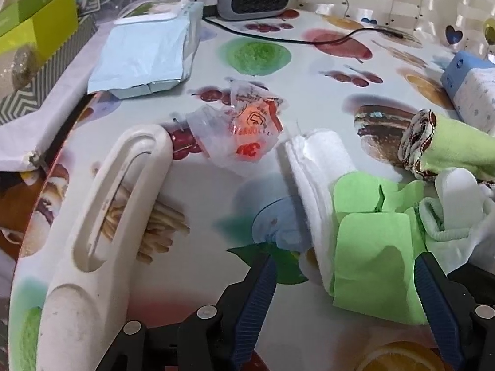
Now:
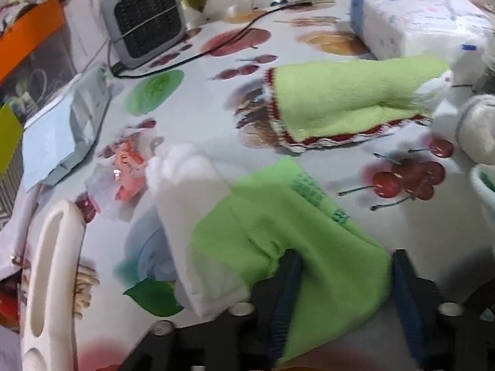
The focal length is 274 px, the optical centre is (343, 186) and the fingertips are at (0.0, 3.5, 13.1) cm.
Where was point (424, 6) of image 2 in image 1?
out of view
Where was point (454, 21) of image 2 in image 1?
out of view
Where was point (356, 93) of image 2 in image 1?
[477, 155]
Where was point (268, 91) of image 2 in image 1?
[430, 129]
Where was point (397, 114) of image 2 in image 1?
[483, 176]
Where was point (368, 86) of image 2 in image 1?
[485, 153]
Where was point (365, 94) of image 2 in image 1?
[481, 158]
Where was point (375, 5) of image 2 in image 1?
[480, 80]
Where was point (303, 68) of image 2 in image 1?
[455, 124]
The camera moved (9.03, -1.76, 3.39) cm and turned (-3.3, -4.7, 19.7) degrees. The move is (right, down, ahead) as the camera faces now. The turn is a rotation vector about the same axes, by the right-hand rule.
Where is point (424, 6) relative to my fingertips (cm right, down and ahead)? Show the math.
In image 1: out of view, so can't triangulate
Estimated depth ≈ 17.1 cm
Right of the camera ≈ 6.2 cm
Down from the camera ≈ -13.9 cm
From the fingertips = (right, down, depth) - fingertips = (6.2, -13.9, 17.1) - (0.0, 3.5, 13.1) = (6.2, -17.4, 4.0) cm
Would closing now pinch that exact spot? no
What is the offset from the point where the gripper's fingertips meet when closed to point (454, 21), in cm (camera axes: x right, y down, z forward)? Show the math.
In image 1: out of view, so can't triangulate
Estimated depth ≈ 16.8 cm
Right of the camera ≈ 8.4 cm
Down from the camera ≈ -12.5 cm
From the fingertips = (right, down, depth) - fingertips = (8.4, -12.5, 16.8) - (0.0, 3.5, 13.1) = (8.4, -16.0, 3.7) cm
Would closing now pinch that exact spot? no
